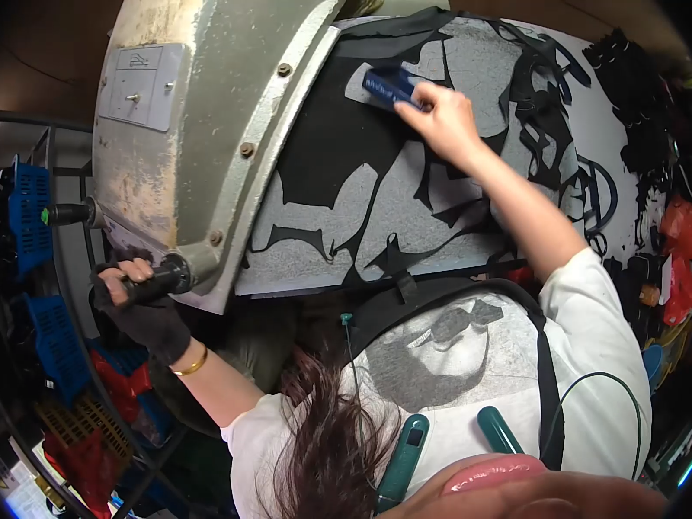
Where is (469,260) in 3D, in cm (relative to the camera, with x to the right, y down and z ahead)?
(20.7, 0.1, 41.6)

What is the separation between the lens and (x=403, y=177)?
0.404 meters

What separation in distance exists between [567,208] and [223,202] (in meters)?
0.613

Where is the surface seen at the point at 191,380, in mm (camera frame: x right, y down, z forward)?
(-203, 160, 282)

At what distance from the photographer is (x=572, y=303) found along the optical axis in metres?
0.207

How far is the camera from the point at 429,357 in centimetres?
21.7

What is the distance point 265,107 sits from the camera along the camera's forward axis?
1.032 feet

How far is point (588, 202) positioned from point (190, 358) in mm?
977

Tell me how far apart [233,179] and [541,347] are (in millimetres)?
412

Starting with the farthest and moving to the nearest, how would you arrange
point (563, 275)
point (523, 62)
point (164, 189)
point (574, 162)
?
point (574, 162) > point (523, 62) > point (164, 189) > point (563, 275)

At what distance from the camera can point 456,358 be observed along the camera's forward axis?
20.3 cm

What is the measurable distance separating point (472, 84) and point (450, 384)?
0.466 meters

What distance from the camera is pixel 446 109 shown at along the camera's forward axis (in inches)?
10.10

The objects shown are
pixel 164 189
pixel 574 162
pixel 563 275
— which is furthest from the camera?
pixel 574 162

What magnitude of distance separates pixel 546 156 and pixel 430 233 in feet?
0.958

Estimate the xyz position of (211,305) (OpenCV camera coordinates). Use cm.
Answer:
(-22.8, 7.8, 40.7)

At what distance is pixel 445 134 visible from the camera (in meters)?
0.269

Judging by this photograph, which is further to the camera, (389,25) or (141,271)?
(389,25)

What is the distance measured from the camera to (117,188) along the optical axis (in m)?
0.273

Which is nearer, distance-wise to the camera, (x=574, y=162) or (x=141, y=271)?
(x=141, y=271)

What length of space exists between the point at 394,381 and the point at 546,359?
0.139 meters

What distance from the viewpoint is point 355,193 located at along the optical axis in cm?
41.2

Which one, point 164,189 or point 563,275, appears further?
point 164,189
